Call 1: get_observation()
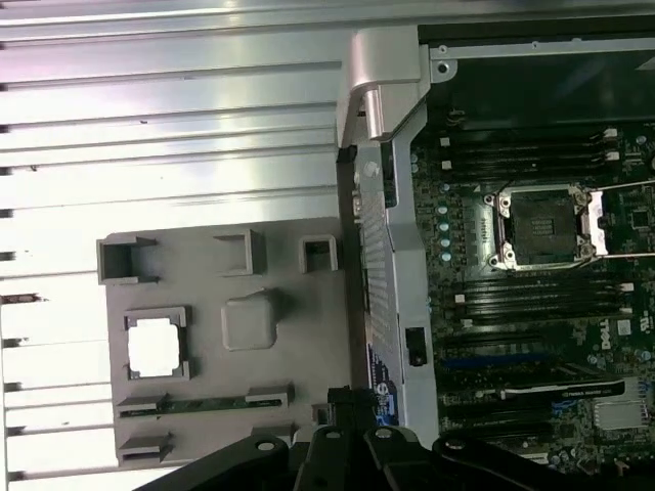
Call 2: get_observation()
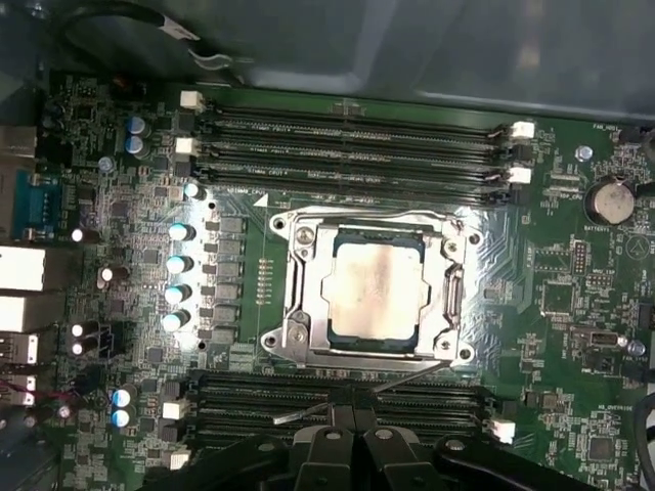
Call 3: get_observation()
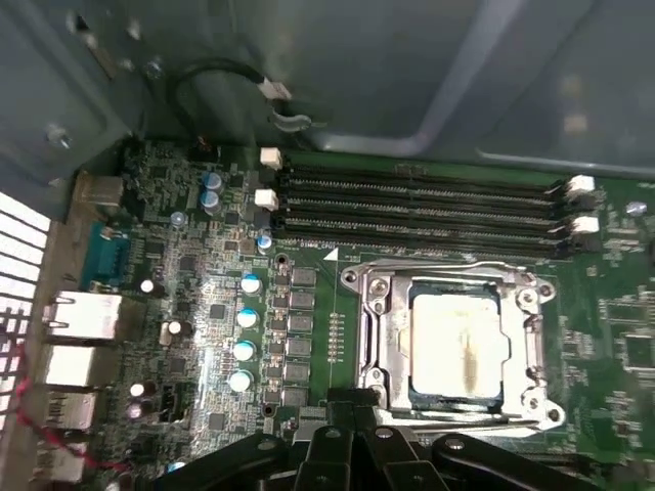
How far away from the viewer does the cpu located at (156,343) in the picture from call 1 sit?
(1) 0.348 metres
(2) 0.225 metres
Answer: (1)
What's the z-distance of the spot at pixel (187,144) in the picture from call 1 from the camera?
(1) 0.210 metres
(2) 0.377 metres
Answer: (2)
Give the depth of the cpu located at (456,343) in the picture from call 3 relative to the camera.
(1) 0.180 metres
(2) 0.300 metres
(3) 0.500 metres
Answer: (1)
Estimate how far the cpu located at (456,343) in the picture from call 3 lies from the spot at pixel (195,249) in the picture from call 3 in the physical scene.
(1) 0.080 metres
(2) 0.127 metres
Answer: (2)
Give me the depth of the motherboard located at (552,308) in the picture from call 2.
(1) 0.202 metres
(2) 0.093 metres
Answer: (1)
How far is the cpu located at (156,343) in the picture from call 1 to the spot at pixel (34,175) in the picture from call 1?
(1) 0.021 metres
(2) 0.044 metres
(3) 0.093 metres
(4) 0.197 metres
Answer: (4)
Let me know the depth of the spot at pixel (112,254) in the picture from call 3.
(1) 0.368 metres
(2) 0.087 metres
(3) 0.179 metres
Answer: (3)
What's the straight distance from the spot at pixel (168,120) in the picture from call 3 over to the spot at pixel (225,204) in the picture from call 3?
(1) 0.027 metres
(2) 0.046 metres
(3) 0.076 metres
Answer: (2)
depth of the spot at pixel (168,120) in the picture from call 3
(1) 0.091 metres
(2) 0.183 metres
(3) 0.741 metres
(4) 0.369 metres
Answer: (2)
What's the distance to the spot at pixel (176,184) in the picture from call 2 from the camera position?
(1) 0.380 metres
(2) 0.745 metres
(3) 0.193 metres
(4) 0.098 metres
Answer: (3)
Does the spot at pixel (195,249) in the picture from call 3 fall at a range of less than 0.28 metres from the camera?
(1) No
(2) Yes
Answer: (2)
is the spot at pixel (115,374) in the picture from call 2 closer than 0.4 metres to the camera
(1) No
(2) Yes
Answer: (2)
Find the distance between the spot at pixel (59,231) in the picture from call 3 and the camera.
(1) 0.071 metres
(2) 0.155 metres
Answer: (2)
